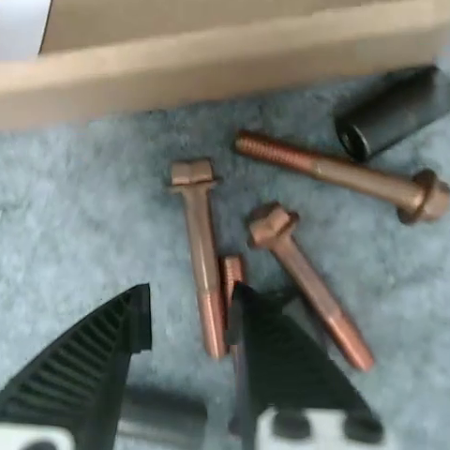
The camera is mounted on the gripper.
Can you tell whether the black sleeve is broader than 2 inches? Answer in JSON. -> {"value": false}
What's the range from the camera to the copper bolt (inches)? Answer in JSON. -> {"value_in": 6}
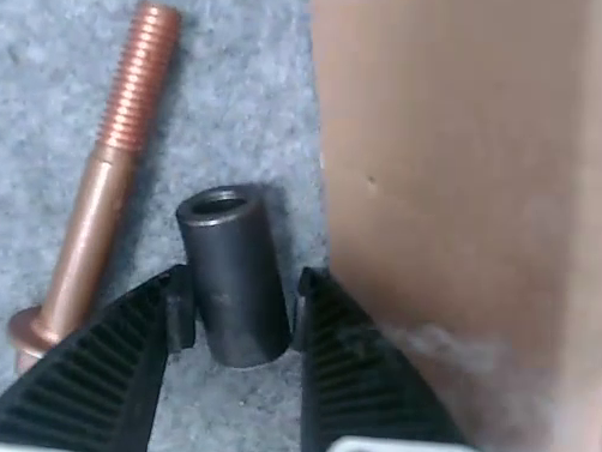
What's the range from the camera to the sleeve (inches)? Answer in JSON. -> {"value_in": 4}
